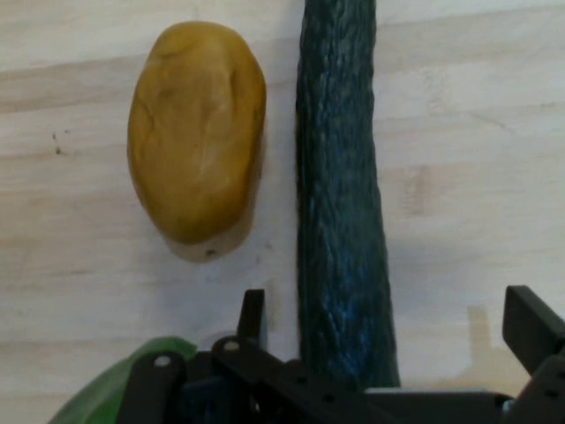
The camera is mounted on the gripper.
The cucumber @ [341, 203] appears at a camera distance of 21 cm.
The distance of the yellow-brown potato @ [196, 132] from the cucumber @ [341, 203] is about 6 cm.
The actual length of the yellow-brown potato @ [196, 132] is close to 9 cm.
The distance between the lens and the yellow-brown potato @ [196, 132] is 20 cm.
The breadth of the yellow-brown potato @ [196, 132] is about 5 cm.
